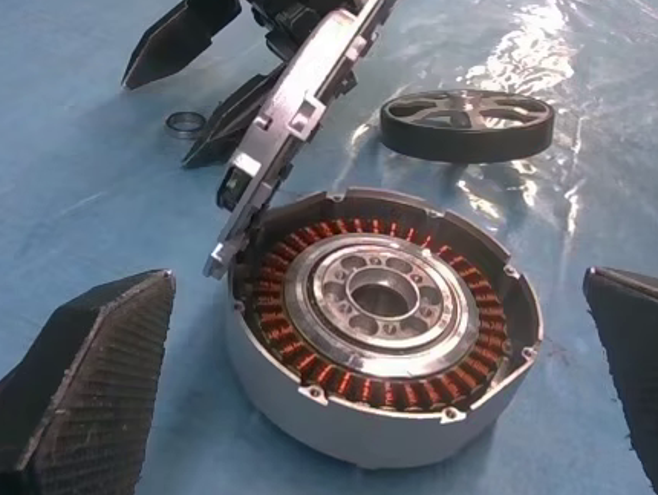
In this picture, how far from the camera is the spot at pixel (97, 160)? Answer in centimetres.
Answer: 26.5 cm
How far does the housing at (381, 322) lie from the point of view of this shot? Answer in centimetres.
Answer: 17.4 cm
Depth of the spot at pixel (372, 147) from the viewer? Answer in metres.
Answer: 0.301 m
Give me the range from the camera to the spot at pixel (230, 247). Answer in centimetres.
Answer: 15.6 cm
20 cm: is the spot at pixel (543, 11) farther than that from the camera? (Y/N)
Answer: Y
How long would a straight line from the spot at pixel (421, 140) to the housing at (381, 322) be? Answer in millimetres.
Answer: 122 mm
